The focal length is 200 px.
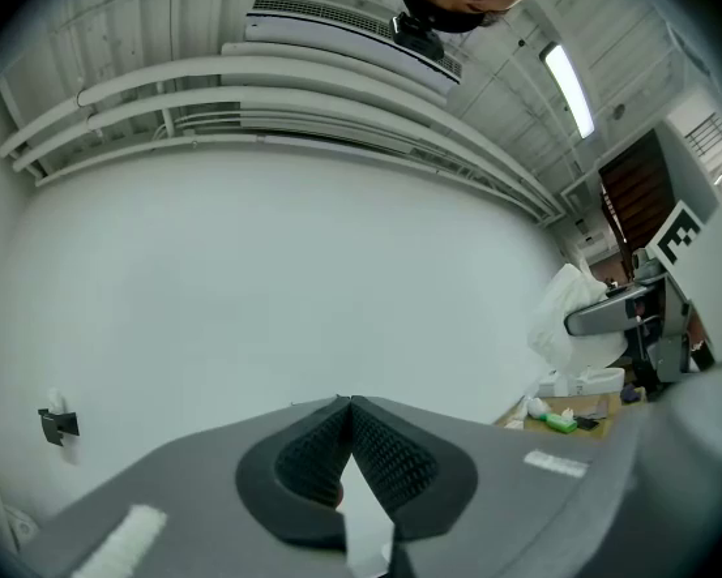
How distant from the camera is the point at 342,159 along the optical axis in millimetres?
1293

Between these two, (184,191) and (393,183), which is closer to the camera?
(184,191)

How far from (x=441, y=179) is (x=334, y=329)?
1.773m

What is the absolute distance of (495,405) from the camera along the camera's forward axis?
36.34 inches

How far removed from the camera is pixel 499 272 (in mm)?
1428

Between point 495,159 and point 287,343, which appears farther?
point 495,159

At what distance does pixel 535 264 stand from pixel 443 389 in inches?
78.78

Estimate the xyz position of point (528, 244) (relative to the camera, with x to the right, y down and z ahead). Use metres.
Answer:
(1.969, -0.544, 1.917)

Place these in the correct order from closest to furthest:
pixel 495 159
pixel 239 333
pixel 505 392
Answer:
pixel 239 333
pixel 505 392
pixel 495 159

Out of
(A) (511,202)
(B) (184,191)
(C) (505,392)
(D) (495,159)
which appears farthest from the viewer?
(A) (511,202)

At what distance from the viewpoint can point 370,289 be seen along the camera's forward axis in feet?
3.025

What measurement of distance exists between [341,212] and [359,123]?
0.791m

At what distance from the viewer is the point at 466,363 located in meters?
0.959

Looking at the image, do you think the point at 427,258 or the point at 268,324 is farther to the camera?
the point at 427,258

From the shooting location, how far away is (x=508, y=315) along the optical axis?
4.157 ft

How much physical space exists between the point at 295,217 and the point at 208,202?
18.73 inches

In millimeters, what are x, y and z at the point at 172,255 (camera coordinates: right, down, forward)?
(-823, -162, 658)

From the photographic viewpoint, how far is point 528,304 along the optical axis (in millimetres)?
1441

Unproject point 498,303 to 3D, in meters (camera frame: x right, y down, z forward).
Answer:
(0.993, 0.095, 1.266)

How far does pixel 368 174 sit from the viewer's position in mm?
1314

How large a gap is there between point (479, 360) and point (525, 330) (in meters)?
0.701

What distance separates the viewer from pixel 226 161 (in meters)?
0.961

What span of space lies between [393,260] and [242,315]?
0.775 metres
